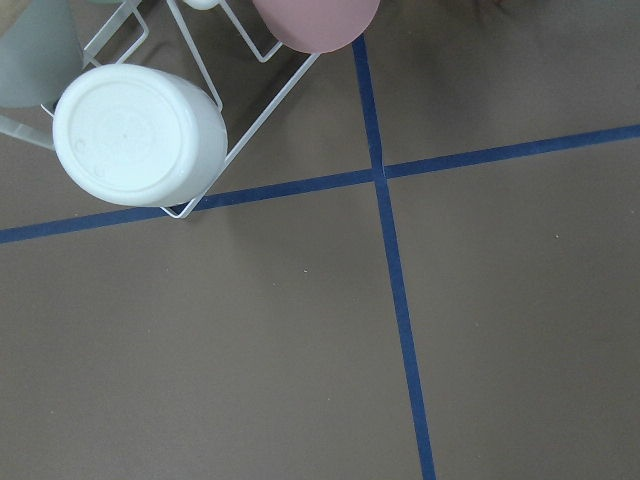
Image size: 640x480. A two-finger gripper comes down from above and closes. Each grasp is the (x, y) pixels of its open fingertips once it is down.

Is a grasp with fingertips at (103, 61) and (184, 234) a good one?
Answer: Yes

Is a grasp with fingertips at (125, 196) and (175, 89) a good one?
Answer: No

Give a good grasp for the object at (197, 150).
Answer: [[110, 225], [190, 60]]

